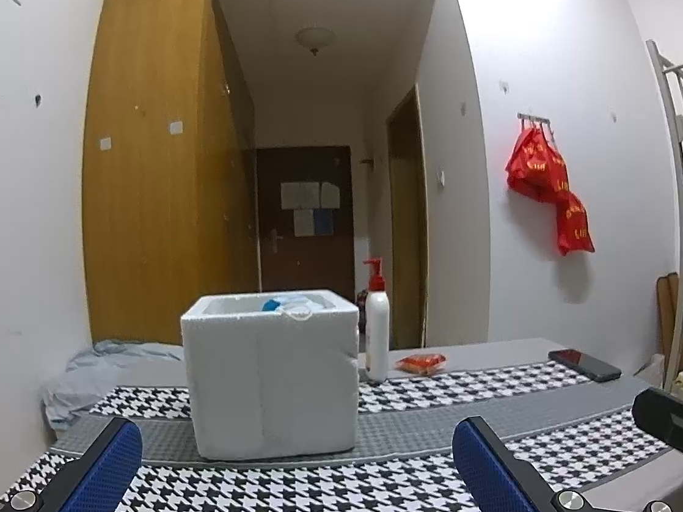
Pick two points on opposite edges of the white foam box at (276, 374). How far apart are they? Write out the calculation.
Actual size: about 17.1 cm
Edges: (187, 379), (357, 371)
Size in the image = sqrt((357 - 187)^2 + (379 - 371)^2) = 170 px
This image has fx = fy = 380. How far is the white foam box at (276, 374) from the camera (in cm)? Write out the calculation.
Distance from the camera = focal length * actual size / size in the image = 380 * 17.1 / 170 = 38.2 cm
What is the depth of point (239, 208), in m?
2.790
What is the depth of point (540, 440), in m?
0.360
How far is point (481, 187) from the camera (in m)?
1.496
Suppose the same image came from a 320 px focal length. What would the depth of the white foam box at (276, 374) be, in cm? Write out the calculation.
Distance from the camera = focal length * actual size / size in the image = 320 * 17.1 / 170 = 32.2 cm
